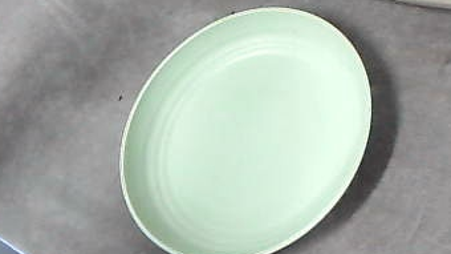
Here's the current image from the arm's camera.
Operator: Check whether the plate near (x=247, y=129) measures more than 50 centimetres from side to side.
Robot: No.
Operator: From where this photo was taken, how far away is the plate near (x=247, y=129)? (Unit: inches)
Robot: Approximately 17.6 inches.
